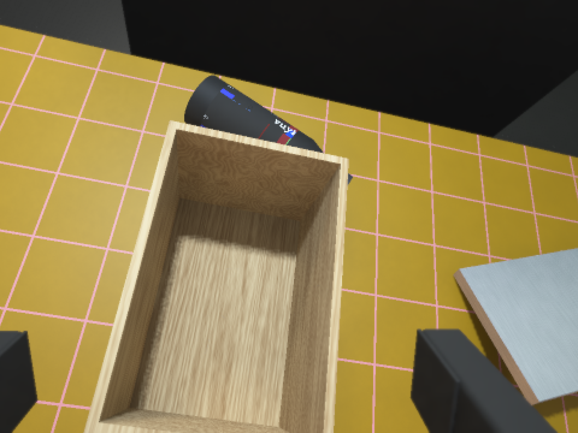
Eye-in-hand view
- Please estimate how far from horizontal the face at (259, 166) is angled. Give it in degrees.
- 90°.
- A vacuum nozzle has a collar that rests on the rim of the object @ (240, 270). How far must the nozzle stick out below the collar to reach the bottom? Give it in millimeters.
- 90 mm.
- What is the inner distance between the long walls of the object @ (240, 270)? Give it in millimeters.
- 92 mm.
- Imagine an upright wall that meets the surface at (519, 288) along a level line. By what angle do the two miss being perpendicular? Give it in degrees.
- 16°.
